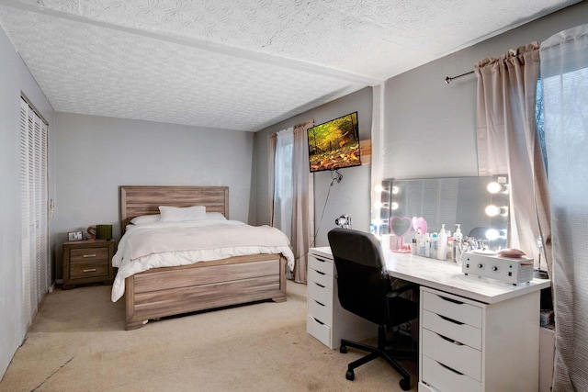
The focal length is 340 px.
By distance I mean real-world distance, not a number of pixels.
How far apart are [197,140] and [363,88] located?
121 inches

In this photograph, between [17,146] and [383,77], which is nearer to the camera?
[17,146]

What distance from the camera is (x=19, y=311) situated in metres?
2.69

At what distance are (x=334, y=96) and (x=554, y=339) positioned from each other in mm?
3067

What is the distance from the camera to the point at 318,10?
2.10 m

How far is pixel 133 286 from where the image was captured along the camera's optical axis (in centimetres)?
311

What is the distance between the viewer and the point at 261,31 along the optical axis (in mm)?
2402

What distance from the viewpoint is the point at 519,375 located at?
71.6 inches

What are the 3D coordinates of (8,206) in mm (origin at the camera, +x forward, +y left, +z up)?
(2402, 2040, -72)

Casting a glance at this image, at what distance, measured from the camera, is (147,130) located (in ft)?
17.3

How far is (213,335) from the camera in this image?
9.57 ft

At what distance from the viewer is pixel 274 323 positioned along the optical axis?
10.4 ft

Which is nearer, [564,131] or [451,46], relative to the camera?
[564,131]

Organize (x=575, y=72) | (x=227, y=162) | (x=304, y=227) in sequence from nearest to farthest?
(x=575, y=72) < (x=304, y=227) < (x=227, y=162)

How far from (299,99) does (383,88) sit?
43.8 inches

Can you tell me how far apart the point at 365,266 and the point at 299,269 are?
2.62 meters

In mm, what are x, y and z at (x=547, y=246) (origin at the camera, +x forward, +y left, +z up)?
(2023, -1524, -304)

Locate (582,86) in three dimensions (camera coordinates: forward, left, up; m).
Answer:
(1.86, -1.59, 0.60)

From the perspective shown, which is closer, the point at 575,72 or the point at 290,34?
the point at 575,72

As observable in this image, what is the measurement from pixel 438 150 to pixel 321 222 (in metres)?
1.92

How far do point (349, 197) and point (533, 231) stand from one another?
1.97 metres

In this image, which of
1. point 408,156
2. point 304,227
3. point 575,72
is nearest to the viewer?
point 575,72

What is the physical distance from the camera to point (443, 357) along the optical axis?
183cm
